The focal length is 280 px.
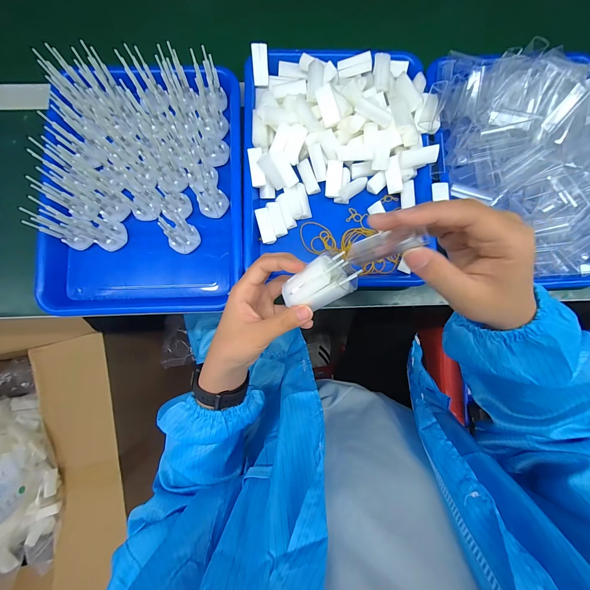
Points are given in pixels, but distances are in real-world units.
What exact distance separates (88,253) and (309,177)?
0.31 meters

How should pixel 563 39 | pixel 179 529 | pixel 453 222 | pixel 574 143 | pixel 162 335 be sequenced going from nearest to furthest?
pixel 453 222, pixel 179 529, pixel 574 143, pixel 162 335, pixel 563 39

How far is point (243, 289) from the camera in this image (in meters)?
0.26

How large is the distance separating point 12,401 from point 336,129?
823mm

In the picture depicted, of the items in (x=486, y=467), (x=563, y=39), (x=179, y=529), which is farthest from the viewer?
(x=563, y=39)

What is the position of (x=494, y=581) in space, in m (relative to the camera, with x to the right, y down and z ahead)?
(0.117, 0.169, 0.162)

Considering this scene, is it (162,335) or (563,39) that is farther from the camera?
(563,39)

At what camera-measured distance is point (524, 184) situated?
0.35 m

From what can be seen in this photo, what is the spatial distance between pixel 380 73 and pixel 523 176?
0.752 ft

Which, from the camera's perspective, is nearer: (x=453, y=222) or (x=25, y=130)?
(x=453, y=222)

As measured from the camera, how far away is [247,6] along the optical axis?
79.8 cm

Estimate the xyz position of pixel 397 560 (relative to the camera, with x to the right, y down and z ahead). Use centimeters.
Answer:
(7.0, 18.1, 18.7)

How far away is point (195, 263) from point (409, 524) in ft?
1.14

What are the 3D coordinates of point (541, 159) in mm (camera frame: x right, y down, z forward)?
(305, -168, 340)

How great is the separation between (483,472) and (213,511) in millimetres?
258

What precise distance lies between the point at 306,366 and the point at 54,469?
57.2 centimetres

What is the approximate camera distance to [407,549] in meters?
0.19

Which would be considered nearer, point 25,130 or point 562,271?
point 562,271

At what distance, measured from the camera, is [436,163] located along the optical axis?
363mm

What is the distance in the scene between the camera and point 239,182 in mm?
358

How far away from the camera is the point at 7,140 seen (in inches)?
15.78

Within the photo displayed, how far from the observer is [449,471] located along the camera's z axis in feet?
0.76

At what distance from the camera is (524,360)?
0.722 feet
